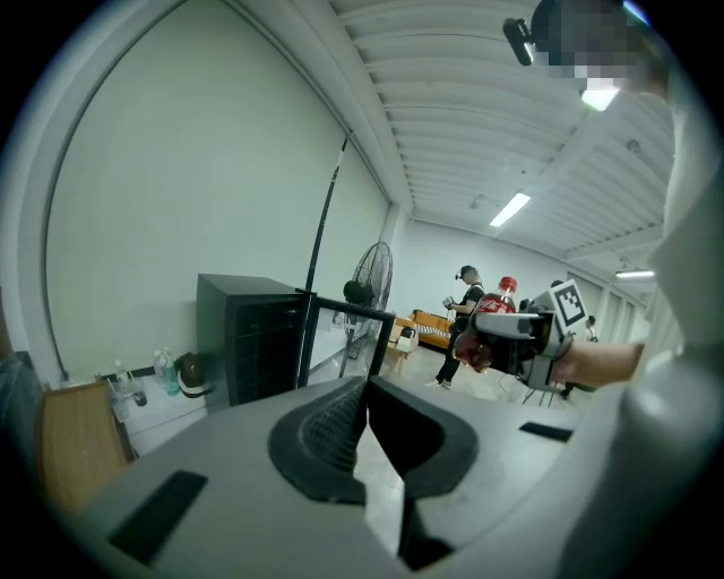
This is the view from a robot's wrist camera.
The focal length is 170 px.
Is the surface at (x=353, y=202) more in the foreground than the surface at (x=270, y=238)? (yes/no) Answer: no
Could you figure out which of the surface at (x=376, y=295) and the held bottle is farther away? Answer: surface at (x=376, y=295)
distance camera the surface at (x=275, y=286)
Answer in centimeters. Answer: 74.2
